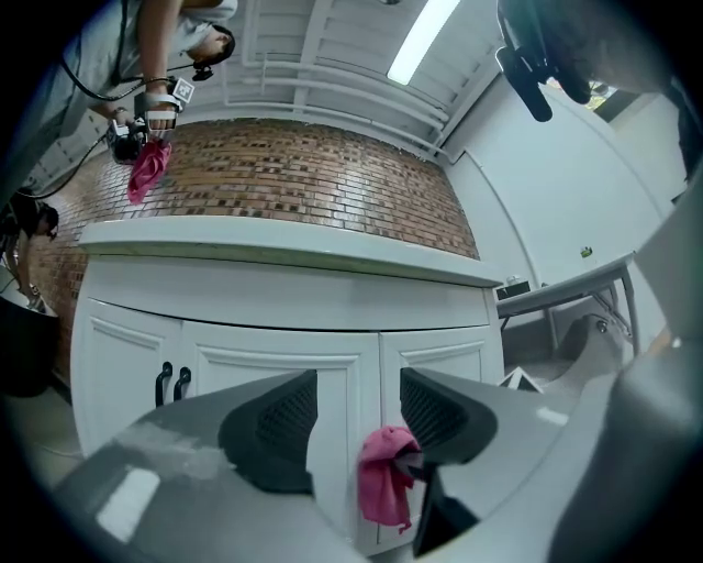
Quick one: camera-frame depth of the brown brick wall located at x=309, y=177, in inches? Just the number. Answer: 37.1
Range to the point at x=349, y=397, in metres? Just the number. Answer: 0.203
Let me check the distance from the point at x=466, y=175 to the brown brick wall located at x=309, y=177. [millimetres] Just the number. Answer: 1622
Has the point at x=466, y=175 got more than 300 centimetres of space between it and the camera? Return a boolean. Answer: false
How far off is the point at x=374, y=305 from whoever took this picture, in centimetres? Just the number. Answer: 25.7
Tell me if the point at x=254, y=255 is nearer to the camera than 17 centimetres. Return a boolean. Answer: false
